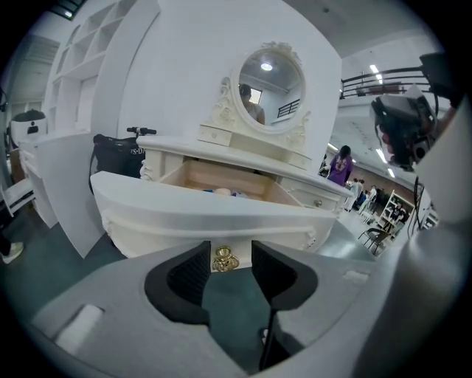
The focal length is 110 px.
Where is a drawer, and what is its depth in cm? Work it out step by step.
Location: (215, 136)
Edges: (199, 132), (230, 139)
Size in the image = sqrt((230 - 199)^2 + (139 - 132)^2) = 32 px
True size: about 16.5 cm
Distance from the camera = focal length * true size / size in the image = 110 * 16.5 / 32 = 56.7 cm
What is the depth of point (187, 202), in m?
0.108
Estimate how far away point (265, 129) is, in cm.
65.1
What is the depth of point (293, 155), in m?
0.628
